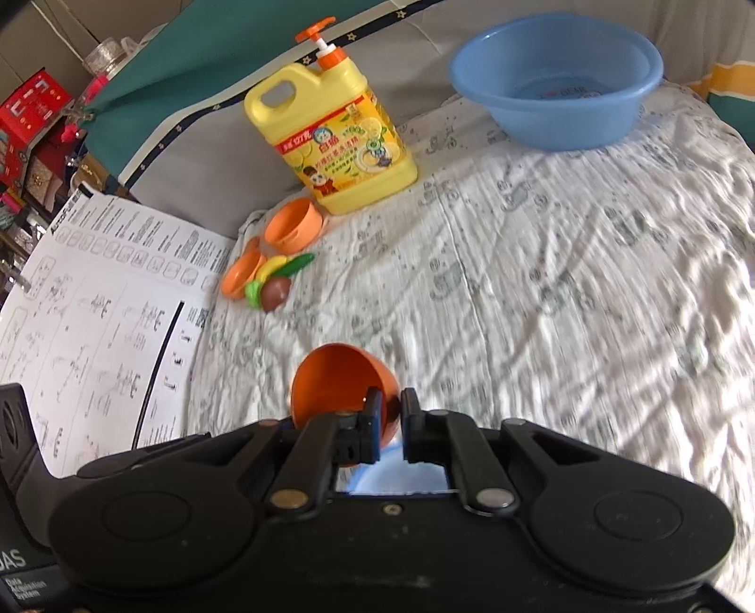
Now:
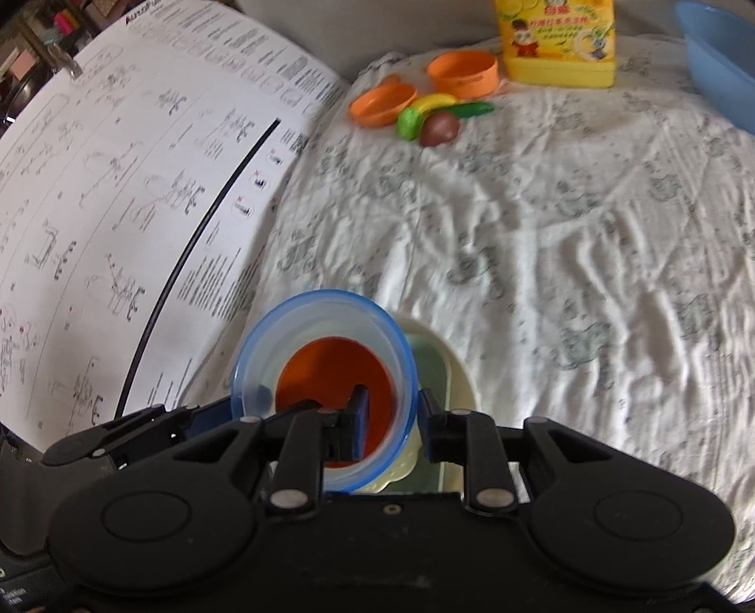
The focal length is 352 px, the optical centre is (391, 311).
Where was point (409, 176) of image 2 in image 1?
[259, 343]
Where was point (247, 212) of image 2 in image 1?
[173, 388]
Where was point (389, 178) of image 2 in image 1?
[247, 347]
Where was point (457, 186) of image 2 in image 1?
[283, 346]
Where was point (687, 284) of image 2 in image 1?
[461, 379]
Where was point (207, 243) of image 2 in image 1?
[151, 417]
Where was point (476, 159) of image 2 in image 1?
[297, 315]
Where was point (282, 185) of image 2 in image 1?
[194, 359]
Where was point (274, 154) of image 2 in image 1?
[184, 334]
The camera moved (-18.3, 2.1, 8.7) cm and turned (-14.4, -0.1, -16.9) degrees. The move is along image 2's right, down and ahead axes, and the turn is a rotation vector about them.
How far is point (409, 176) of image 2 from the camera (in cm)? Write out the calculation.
Same point in image 1: (259, 343)
Lens distortion: too large to triangulate
Depth by eye ≈ 34.8 cm
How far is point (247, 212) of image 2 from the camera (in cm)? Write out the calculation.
Same point in image 1: (173, 388)
Lens distortion: too large to triangulate
Depth by eye ≈ 42.2 cm
